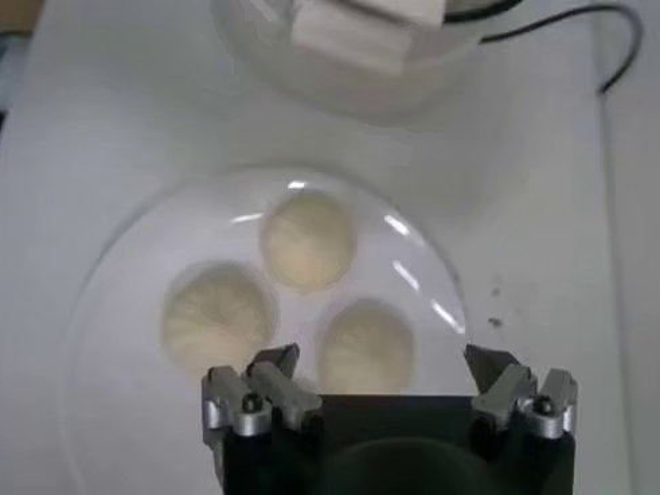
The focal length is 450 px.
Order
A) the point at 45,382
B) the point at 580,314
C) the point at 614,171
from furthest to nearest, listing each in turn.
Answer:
the point at 614,171 → the point at 580,314 → the point at 45,382

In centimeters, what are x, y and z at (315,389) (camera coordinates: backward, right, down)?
(-35.8, -1.1, 11.4)

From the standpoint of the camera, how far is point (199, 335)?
34.9 centimetres

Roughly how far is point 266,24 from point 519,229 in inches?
11.82

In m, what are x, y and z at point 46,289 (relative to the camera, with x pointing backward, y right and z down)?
(-0.339, -0.207, 0.031)

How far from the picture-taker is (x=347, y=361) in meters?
0.369

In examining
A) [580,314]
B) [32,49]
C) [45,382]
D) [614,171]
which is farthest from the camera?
[614,171]

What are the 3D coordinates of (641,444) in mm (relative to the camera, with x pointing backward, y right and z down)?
(-400, 298, 188)

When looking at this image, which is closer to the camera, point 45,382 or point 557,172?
point 45,382

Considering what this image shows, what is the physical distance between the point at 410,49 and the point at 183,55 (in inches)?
8.48

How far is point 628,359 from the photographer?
42.3 centimetres

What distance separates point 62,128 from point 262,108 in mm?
161

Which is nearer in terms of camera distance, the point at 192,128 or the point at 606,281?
the point at 192,128

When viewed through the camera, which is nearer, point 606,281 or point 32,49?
point 32,49

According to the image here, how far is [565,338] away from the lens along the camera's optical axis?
41.7 cm

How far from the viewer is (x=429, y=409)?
0.500 feet

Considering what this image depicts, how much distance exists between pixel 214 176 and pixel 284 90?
0.114m

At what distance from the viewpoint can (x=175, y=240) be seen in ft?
1.165

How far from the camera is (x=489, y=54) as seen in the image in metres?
0.486

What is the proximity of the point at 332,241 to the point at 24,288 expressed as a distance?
0.231 m

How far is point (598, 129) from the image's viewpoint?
492mm

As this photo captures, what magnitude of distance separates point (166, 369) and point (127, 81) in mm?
243

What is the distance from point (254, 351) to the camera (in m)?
0.354
